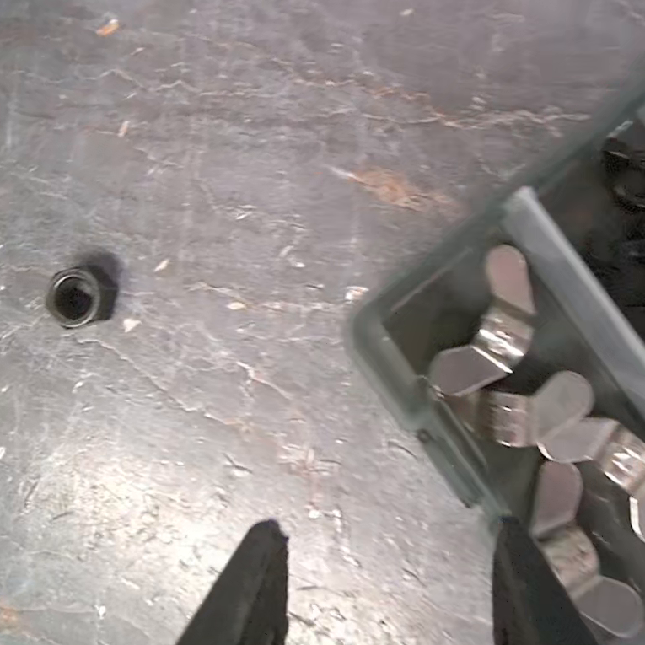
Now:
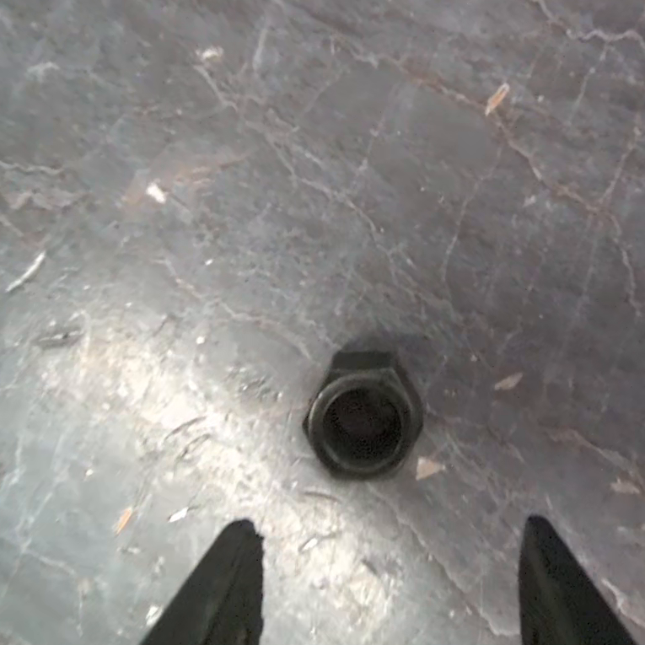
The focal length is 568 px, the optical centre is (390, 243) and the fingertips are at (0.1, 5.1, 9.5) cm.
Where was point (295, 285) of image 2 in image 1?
[45, 245]
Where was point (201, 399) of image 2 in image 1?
[7, 319]
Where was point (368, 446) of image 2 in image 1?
[82, 310]
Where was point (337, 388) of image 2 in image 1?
[56, 287]
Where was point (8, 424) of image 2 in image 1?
out of view
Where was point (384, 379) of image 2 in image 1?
[76, 275]
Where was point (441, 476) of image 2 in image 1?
[138, 327]
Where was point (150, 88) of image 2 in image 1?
out of view
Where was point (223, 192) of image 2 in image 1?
[2, 209]
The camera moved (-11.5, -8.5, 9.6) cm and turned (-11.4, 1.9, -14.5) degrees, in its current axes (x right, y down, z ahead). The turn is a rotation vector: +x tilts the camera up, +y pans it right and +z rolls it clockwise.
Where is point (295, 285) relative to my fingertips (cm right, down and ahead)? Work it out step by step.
Match in image 1: (45, 245)
Lens distortion: small
With the camera's turn undone = (45, 245) rotated by (11.4, -1.9, 14.5) degrees = (32, 36)
Shift in x = 32 − 295 = -263 px
Pixels from centre = 32 − 390 = -358 px
Depth = (focal length × move right − pixels from centre × move ahead) ÷ shift = (568 × (-11.5) − (-358) × 9.6) ÷ (-263) = (-6532 − (-3436.8)) ÷ (-263) = -3095.2 ÷ (-263) = 11.8 cm
Right of the camera = (x − centre x) × depth ÷ focal length = (295 − 390) × 11.8 ÷ 568 = -2.0 cm
Down from the camera = (y − centre y) × depth ÷ focal length = (285 − 243) × 11.8 ÷ 568 = 0.9 cm
From the fingertips = (right, down, depth) − fingertips = (-2.0, 0.9, 11.8) − (0.1, 5.1, 9.5) = (-2.1, -4.2, 2.3) cm
Would closing now pinch that exact spot? no
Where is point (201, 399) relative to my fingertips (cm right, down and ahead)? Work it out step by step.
Match in image 1: (7, 319)
Lens distortion: small
With the camera's turn undone = (7, 319) rotated by (11.4, -1.9, 14.5) degrees = (-18, 103)
Shift in y = 103 − 399 = -296 px
Pixels from centre = 103 − 243 = -140 px
Depth = (focal length × move down − pixels from centre × move ahead) ÷ shift = (568 × (-8.5) − (-140) × 9.6) ÷ (-296) = (-4828 − (-1344)) ÷ (-296) = -3484 ÷ (-296) = 11.8 cm
Right of the camera ≈ -3.9 cm
Down from the camera ≈ 3.0 cm
From the fingertips = (right, down, depth) − fingertips = (-3.9, 3.0, 11.8) − (0.1, 5.1, 9.5) = (-4.0, -2.1, 2.3) cm
Would closing now pinch that exact spot? no
